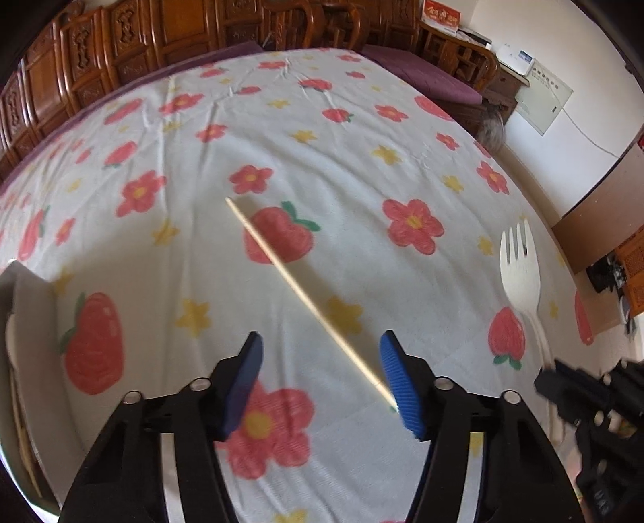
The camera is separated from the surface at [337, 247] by 16.9 cm.
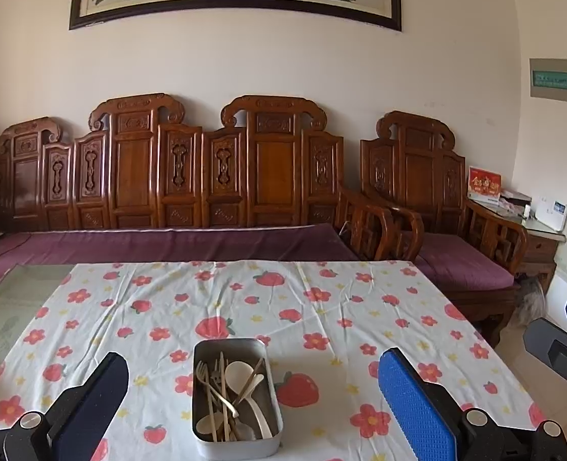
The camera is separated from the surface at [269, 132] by 148.5 cm.
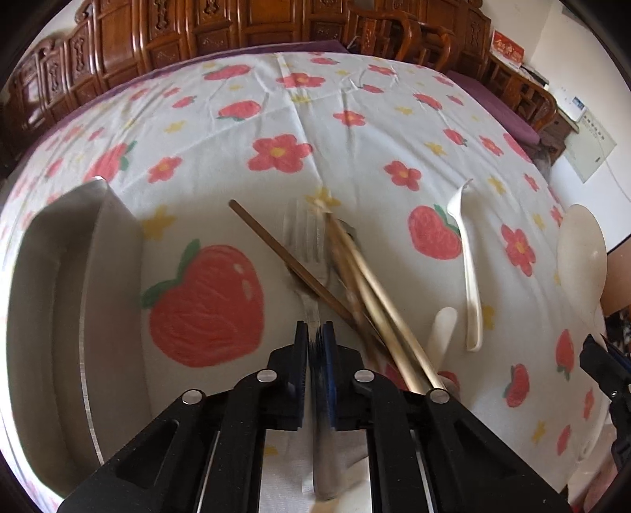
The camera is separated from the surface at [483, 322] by 14.0 cm.
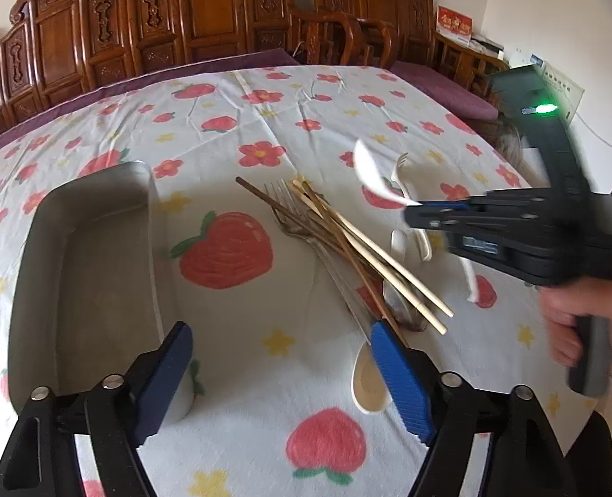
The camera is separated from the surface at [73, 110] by 65.0 cm.
